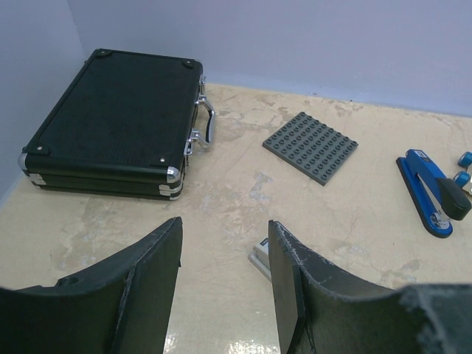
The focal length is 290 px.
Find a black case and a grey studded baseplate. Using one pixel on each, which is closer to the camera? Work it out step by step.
Black case: pixel (111, 119), depth ≈ 41.9 cm
Grey studded baseplate: pixel (310, 146), depth ≈ 50.5 cm
Compare the depths: 41.9 < 50.5
Closer: black case
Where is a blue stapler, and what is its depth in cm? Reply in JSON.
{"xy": [422, 193], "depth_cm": 45.6}
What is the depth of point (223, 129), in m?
0.522
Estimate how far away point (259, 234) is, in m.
0.394
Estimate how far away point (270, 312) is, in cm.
33.2
